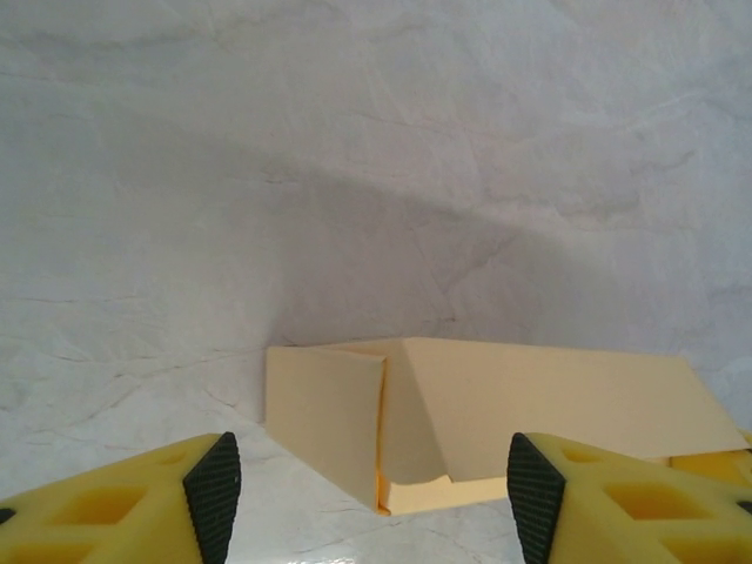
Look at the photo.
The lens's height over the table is 218 millimetres.
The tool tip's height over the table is 134 millimetres.
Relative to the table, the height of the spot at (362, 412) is 88 millimetres.
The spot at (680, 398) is 111 millimetres above the table.
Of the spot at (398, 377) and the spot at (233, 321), the spot at (233, 321) is lower.
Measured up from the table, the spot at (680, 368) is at 104 millimetres.
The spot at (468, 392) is 109 millimetres above the table.
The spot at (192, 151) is 0 millimetres above the table.
